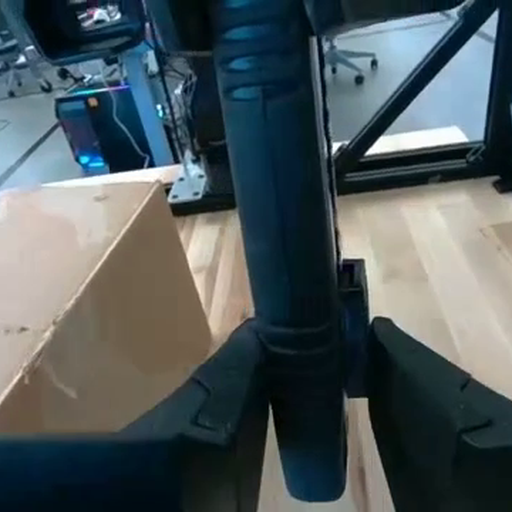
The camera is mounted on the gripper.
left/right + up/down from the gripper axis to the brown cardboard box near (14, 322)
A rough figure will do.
Left: 6 inches; down: 2 inches.

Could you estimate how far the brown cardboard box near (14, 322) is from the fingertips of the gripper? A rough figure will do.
8 inches.

